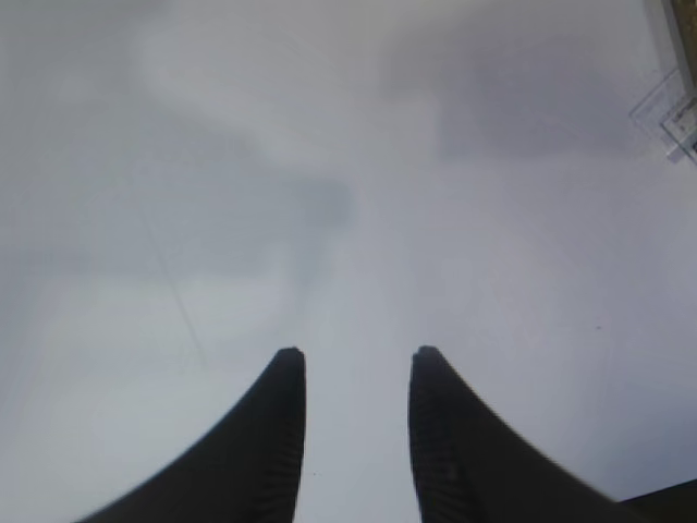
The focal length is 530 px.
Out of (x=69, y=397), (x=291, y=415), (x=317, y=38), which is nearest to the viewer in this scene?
(x=291, y=415)

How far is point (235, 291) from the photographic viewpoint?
0.783 ft

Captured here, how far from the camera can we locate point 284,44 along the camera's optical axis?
0.737 ft

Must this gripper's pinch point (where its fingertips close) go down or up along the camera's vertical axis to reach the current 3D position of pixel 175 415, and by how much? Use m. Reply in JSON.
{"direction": "down", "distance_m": 0.047}

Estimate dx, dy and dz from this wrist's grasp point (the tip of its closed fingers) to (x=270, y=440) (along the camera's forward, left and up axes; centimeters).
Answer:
(-4.0, 1.4, 0.2)

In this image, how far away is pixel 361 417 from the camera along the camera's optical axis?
247 mm

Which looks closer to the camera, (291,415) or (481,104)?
(291,415)

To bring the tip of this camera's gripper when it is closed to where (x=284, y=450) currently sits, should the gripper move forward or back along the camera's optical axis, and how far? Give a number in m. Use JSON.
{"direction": "back", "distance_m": 0.030}

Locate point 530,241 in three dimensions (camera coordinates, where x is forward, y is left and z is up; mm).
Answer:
(235, -80, 1)

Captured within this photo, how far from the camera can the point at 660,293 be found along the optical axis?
23.8 centimetres

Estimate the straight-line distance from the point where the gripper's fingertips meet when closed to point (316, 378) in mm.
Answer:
128

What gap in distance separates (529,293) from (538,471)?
17.4cm

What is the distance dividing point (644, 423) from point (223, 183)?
0.714 ft

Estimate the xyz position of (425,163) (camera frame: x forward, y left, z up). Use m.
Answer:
(0.230, -0.033, 0.034)

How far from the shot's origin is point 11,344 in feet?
0.797

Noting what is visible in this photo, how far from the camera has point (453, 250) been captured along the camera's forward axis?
0.773ft

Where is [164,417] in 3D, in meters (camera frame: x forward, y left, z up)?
(0.247, 0.084, -0.080)

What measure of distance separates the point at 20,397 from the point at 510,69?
261 millimetres

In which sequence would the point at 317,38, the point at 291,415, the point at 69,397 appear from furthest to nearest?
1. the point at 69,397
2. the point at 317,38
3. the point at 291,415

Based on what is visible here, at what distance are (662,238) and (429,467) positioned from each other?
0.188m

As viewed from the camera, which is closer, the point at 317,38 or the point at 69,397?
the point at 317,38

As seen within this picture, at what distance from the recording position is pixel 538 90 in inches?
8.90

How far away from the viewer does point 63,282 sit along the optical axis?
239mm

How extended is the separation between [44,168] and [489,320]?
8.06 inches

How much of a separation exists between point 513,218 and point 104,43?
0.617 feet

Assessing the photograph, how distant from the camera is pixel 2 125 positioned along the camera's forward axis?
23.0 cm

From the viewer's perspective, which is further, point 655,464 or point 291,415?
point 655,464
